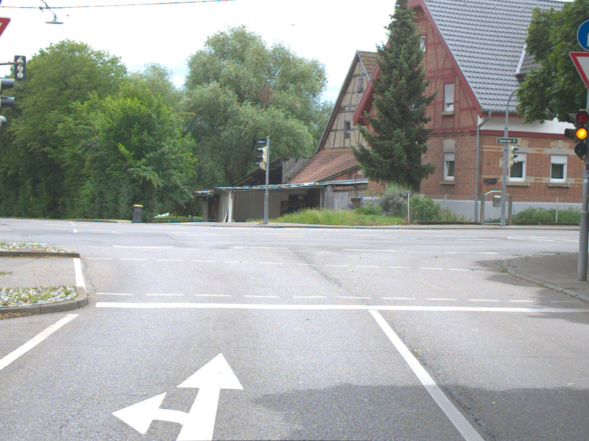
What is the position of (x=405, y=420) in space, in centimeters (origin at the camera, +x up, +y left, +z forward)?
(-133, -74, 843)

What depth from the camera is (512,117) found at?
52.8 meters

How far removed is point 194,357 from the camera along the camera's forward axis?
435 inches

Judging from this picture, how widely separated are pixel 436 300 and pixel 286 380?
8245mm

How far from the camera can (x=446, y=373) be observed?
35.4 ft

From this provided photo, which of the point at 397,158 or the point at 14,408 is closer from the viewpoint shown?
the point at 14,408

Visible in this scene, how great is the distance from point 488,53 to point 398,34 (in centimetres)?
424

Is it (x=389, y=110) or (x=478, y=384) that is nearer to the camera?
(x=478, y=384)

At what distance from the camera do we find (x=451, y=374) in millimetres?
10838

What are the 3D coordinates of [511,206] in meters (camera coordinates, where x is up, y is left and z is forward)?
(0.57, -9.14, 53.43)

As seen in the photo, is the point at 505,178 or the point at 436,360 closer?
the point at 436,360

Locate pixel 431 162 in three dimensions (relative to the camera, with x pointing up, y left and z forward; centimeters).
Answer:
(251, -600, 5512)

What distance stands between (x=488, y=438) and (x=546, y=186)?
1863 inches

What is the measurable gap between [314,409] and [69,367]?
2488mm

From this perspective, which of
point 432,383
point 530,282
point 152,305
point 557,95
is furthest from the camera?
point 557,95

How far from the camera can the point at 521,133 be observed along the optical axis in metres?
53.5

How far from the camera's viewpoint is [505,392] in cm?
986

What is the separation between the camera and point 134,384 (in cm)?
956

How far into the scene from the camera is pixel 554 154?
178 feet

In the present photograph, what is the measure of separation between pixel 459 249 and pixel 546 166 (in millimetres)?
21383

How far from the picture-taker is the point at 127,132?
67.6m

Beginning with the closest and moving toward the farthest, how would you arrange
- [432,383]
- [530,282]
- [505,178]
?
[432,383] → [530,282] → [505,178]

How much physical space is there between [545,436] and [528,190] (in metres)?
46.4
